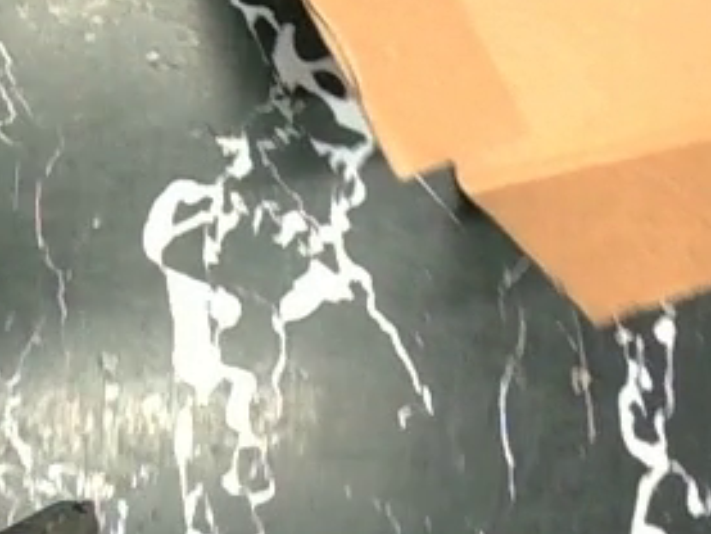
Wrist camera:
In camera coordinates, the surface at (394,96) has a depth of 9.3in.
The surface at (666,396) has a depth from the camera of 13.0in.
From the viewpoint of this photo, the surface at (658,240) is 10.7in away.
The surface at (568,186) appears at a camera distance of 11.7in.
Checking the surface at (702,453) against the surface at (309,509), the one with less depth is the surface at (309,509).
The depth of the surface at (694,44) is 12.4in.
